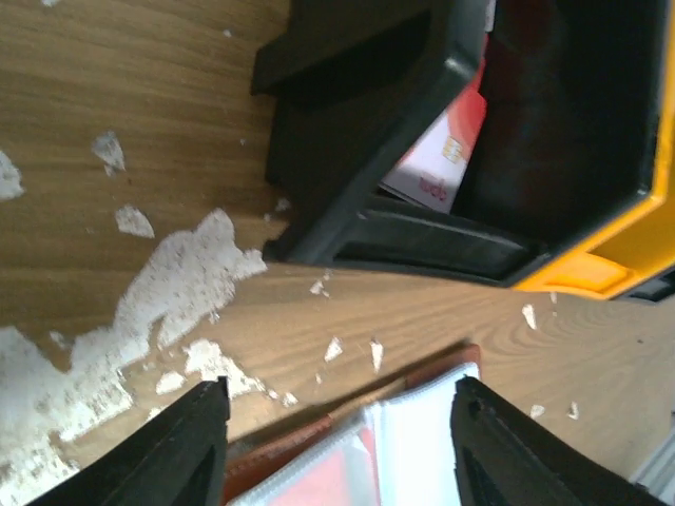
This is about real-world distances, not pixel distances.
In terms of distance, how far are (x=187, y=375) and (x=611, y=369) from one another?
0.388m

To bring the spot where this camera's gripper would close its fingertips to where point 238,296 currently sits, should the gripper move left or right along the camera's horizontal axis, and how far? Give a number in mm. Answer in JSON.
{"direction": "left", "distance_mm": 32}

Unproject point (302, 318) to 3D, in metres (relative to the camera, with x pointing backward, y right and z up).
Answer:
(-0.149, -0.012, -0.022)

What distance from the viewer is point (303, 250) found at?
104 millimetres

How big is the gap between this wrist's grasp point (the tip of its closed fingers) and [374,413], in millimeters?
79

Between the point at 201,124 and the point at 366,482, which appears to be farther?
the point at 366,482

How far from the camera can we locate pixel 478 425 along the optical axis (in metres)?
0.080

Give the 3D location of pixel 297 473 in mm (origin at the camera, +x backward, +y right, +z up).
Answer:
(-137, -13, -72)

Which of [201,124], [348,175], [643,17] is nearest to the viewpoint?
[348,175]

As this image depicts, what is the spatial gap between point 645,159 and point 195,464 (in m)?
0.165

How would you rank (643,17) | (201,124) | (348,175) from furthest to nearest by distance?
(643,17)
(201,124)
(348,175)

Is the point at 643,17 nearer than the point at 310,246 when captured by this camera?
No

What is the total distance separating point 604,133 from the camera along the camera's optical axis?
0.498ft

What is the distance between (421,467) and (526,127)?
15.8 centimetres

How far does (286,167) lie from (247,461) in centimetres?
9.5

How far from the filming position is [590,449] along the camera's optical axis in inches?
14.02

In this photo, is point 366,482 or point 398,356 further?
point 398,356

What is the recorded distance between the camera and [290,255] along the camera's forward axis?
105 millimetres

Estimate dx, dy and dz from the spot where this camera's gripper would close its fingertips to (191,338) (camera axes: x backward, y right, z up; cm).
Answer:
(-2.9, -4.4, 1.0)

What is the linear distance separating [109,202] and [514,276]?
147 mm

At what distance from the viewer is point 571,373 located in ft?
1.018

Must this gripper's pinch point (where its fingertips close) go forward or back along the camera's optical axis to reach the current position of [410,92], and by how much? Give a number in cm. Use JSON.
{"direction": "back", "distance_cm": 2.1}

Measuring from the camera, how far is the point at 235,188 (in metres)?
0.130

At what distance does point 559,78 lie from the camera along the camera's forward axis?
0.168 meters

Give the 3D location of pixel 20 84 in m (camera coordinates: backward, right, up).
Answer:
(-0.094, -0.073, 0.040)

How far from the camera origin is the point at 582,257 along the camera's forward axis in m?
0.191
